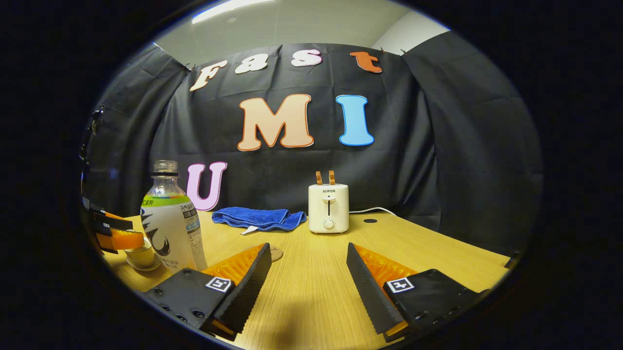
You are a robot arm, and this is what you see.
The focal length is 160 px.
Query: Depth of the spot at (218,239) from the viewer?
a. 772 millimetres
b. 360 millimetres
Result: b
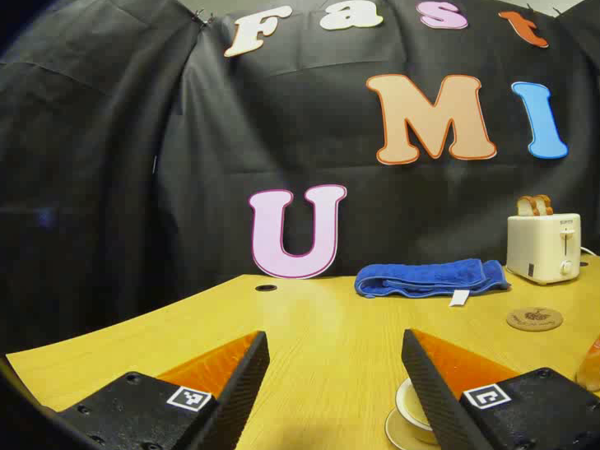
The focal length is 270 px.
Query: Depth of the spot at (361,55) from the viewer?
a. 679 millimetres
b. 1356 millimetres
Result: a
